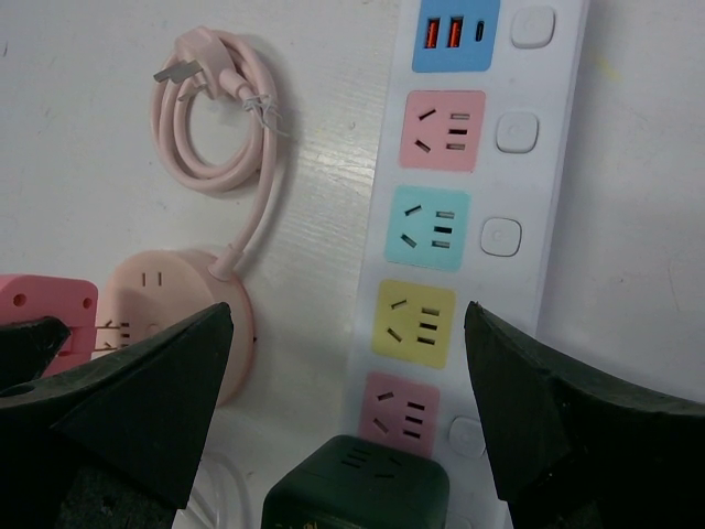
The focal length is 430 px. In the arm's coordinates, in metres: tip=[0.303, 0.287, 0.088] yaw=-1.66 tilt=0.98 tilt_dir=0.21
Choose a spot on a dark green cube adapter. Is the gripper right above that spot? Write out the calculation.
Dark green cube adapter: at (356, 484)
Where the gripper would land: (392, 307)
Offset right in the image ≈ 0.000 m
Offset up in the image ≈ -0.061 m
Image right, in the arm's axes = (cos(yaw), sin(yaw)) = (cos(-1.66), sin(-1.66)) = (-0.089, -0.996)
Image up, in the arm's axes = (-sin(yaw), cos(yaw)) = (0.996, -0.089)
Move = offset right · image right + offset up · image up = 0.000 · (-0.089, -0.996) + (-0.061) · (0.996, -0.089) = (-0.061, 0.005) m
Target = tip + move = (0.303, 0.287) + (-0.061, 0.005) = (0.242, 0.292) m
Length of the move = √((-0.061)² + 0.005²) = 0.061 m
Lined up (within 0.02 m)? 0.061 ≥ 0.02, so no
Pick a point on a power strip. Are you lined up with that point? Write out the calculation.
Power strip: at (486, 71)
Where the gripper would land: (392, 307)
Offset right in the image ≈ 0.041 m
Offset up in the image ≈ 0.098 m
Image right, in the arm's axes = (cos(yaw), sin(yaw)) = (cos(-1.66), sin(-1.66)) = (-0.089, -0.996)
Image up, in the arm's axes = (-sin(yaw), cos(yaw)) = (0.996, -0.089)
Move = offset right · image right + offset up · image up = 0.041 · (-0.089, -0.996) + 0.098 · (0.996, -0.089) = (0.094, -0.050) m
Target = tip + move = (0.303, 0.287) + (0.094, -0.050) = (0.397, 0.237) m
Length of the move = √(0.094² + (-0.050)²) = 0.106 m
Lined up (within 0.02 m)? 0.106 ≥ 0.02, so no
